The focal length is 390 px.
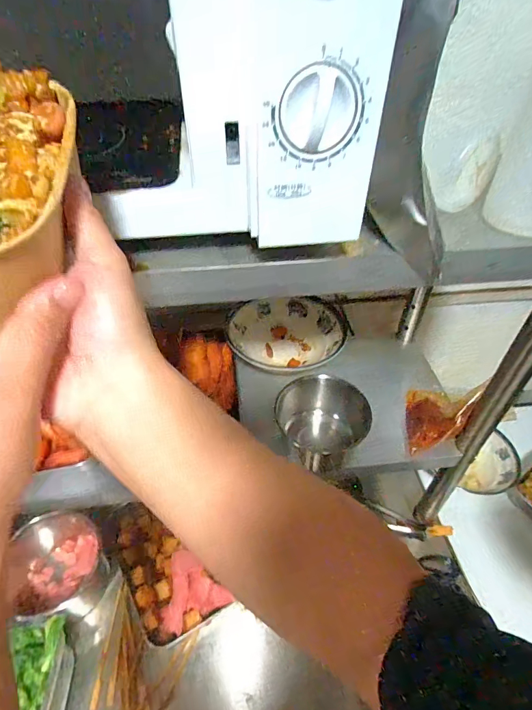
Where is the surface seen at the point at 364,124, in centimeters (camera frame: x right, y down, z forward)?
(6.2, -14.6, 25.1)

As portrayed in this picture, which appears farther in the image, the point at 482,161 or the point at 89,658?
the point at 89,658

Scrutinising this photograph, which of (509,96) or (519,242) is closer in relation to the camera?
(509,96)

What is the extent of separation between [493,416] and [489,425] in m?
0.018

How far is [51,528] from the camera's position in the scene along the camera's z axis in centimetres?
65.5

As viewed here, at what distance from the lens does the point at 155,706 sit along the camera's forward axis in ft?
1.923

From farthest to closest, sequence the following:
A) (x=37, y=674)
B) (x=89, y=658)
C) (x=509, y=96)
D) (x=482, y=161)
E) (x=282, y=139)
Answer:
(x=89, y=658)
(x=37, y=674)
(x=482, y=161)
(x=509, y=96)
(x=282, y=139)

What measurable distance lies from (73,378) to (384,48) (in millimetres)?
249

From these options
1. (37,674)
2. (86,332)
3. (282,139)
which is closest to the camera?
(86,332)

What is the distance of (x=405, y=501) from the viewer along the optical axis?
0.851m

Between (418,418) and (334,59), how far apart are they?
0.516 metres

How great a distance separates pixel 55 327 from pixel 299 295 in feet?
2.044

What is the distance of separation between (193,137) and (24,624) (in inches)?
26.70

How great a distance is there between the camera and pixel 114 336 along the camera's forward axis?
0.198 meters

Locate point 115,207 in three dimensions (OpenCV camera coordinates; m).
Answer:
(-0.114, -0.112, 0.299)

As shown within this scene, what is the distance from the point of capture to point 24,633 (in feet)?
1.816

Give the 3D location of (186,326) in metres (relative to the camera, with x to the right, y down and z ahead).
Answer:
(-0.121, -0.043, 0.602)

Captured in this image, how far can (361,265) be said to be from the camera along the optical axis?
2.342 ft

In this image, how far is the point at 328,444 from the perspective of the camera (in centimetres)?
63.0

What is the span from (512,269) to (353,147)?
1.035 feet

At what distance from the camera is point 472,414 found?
559mm

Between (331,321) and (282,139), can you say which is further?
(331,321)

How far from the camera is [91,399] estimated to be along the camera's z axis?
0.196m
